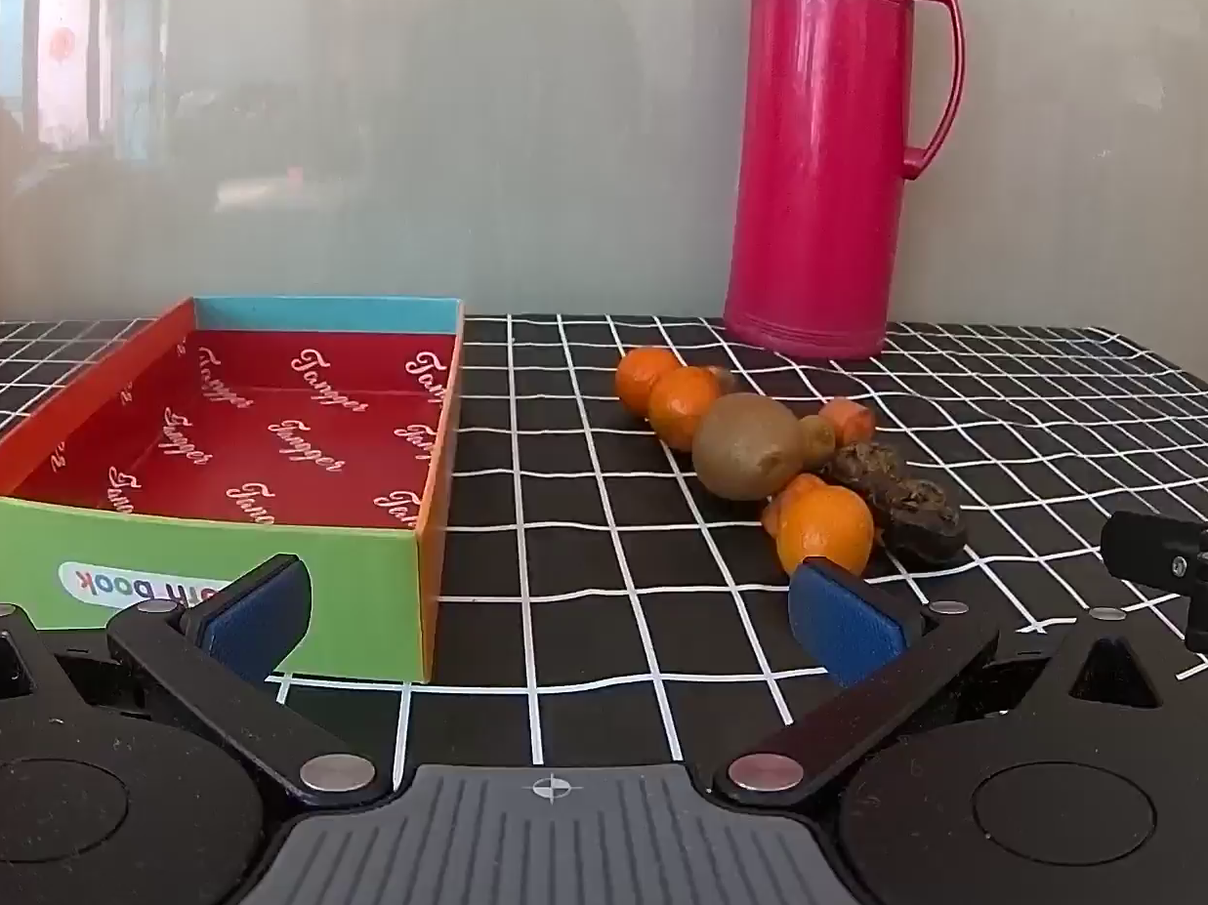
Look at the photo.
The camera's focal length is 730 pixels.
Would the brown kiwi take up more of the picture if it were relocated to the tall pink thermos jug's position? no
Sorting the tall pink thermos jug and the brown kiwi by pixel row counted from the top, largest first, which ends up first in the list: the brown kiwi or the tall pink thermos jug? the brown kiwi
Would pulling the tall pink thermos jug to the right bring it closer to the centre of the photo? no
